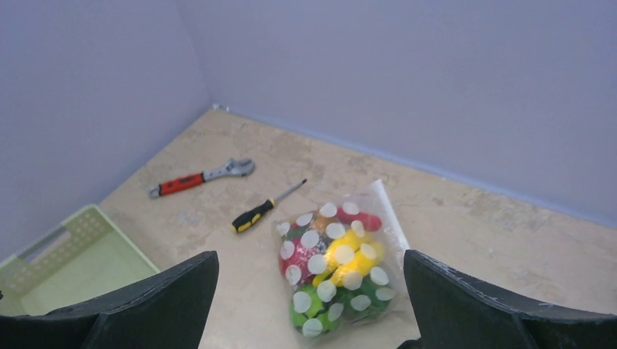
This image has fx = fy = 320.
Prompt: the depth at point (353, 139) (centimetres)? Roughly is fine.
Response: I'd estimate 79 centimetres.

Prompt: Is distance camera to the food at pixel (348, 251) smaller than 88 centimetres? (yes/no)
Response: Yes.

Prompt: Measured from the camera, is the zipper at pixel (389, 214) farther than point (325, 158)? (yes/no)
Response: No.

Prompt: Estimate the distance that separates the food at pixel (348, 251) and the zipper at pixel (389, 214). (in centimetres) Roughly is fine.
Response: Best guess: 13 centimetres.

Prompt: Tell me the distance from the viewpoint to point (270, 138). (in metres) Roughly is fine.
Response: Maybe 0.85 metres.

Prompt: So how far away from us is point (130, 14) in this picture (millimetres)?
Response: 700 millimetres from the camera.

